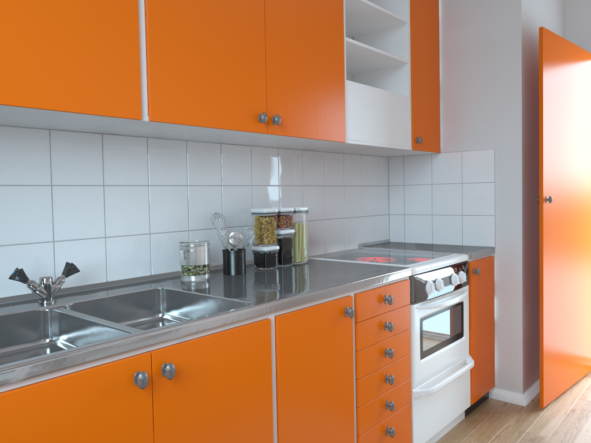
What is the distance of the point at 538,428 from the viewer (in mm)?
2529

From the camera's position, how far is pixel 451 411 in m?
2.46

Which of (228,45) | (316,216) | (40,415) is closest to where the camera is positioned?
(40,415)

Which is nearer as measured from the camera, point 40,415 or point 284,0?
point 40,415

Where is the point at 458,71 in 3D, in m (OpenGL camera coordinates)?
(1.04, 0.84, -2.98)

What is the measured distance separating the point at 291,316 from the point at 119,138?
913mm

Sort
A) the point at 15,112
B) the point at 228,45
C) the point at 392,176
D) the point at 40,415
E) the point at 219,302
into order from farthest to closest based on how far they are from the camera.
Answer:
the point at 392,176 → the point at 228,45 → the point at 219,302 → the point at 15,112 → the point at 40,415

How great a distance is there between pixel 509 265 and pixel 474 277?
31 centimetres

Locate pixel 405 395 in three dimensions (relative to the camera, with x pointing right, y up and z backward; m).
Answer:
(0.52, -0.75, -2.12)

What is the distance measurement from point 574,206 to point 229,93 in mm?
2307

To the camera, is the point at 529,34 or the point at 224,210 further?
the point at 529,34

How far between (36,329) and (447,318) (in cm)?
178

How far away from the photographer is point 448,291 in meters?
2.38

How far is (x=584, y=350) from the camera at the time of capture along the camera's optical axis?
319 centimetres

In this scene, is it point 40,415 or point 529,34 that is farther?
point 529,34

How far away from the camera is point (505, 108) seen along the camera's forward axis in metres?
2.81

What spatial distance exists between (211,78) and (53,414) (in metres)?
1.14

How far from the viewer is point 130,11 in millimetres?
1501

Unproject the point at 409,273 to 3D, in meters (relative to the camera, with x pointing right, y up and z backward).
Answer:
(0.54, -0.24, -2.13)

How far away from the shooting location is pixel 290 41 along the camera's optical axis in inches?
79.9

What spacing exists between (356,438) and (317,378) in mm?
376

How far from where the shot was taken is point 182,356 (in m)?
1.27

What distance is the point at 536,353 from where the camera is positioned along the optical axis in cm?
300
